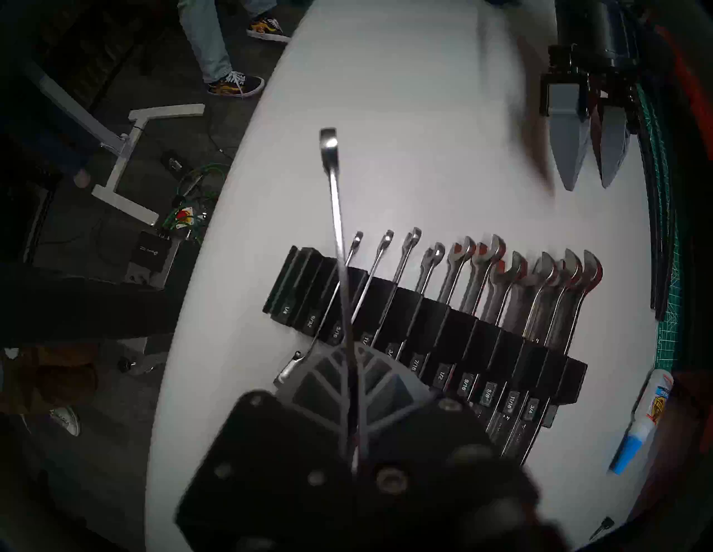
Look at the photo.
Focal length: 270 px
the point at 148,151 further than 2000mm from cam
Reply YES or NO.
NO.
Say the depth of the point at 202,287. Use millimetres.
Approx. 201mm.
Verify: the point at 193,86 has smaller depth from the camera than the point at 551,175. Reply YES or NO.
NO.
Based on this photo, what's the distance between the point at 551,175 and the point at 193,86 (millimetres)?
Approx. 1660mm.
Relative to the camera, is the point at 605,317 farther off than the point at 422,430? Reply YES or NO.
YES.
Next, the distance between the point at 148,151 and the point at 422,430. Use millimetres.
Approx. 1626mm.
